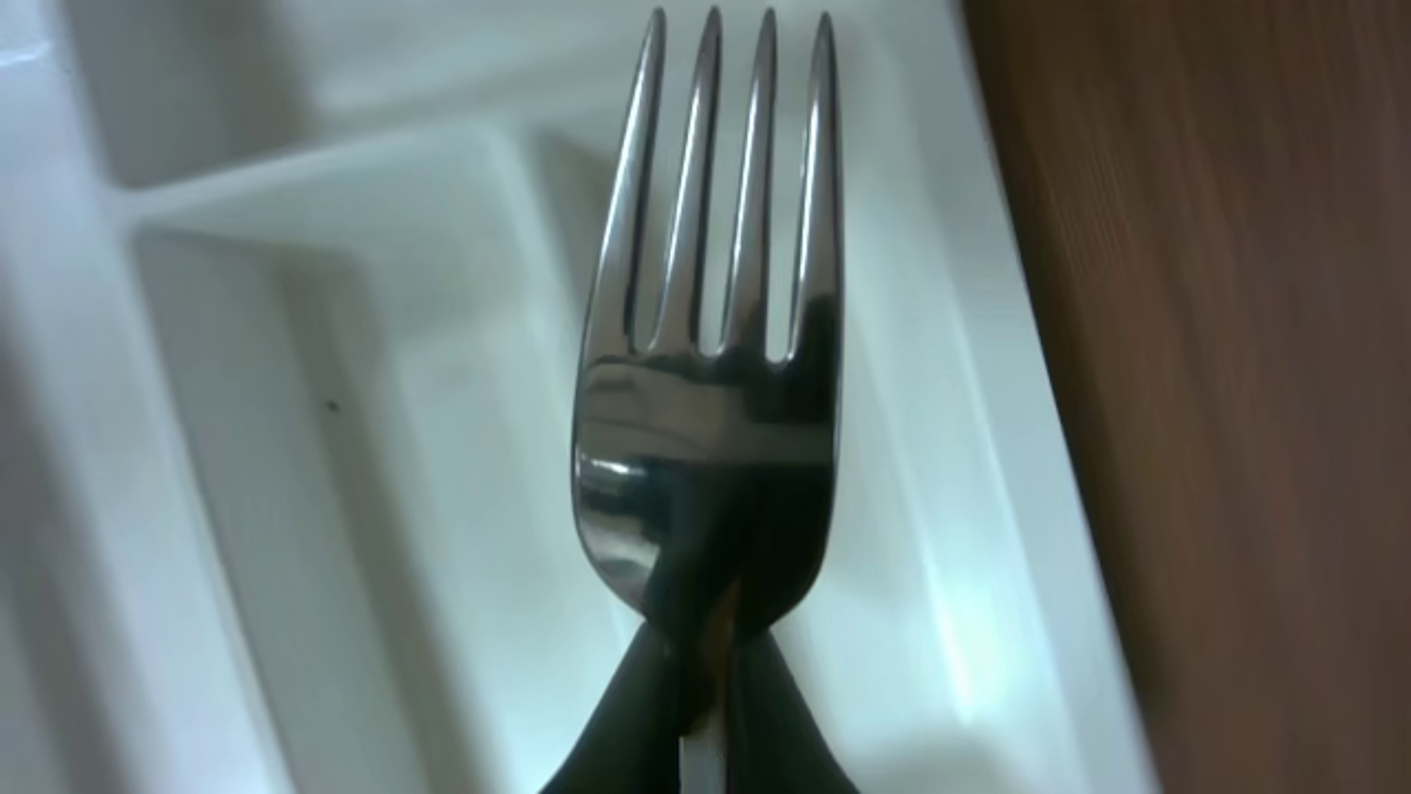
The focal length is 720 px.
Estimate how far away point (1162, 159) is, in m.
0.250
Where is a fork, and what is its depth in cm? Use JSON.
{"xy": [702, 417], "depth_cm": 7.9}
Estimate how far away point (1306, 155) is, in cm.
25.5
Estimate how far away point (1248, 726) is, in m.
0.252
